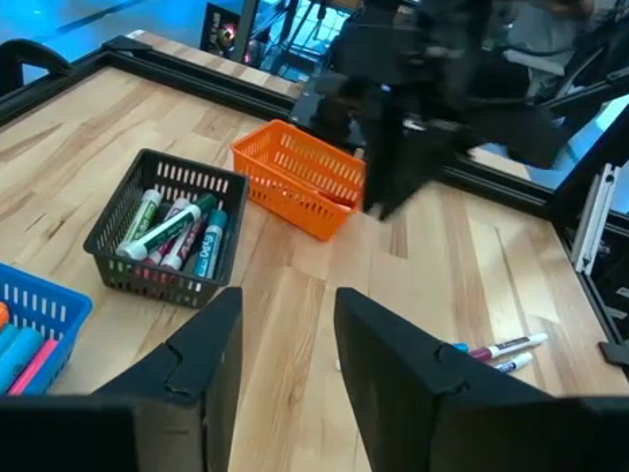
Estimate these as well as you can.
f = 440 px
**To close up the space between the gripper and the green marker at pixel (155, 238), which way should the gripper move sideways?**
left

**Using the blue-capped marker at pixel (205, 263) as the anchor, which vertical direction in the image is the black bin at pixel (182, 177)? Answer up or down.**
up

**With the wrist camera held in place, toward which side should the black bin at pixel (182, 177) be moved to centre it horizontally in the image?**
right

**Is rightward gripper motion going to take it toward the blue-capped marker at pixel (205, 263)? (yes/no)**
No

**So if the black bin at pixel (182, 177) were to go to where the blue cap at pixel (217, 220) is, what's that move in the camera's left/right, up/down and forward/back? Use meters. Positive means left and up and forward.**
[-0.037, -0.045, -0.015]

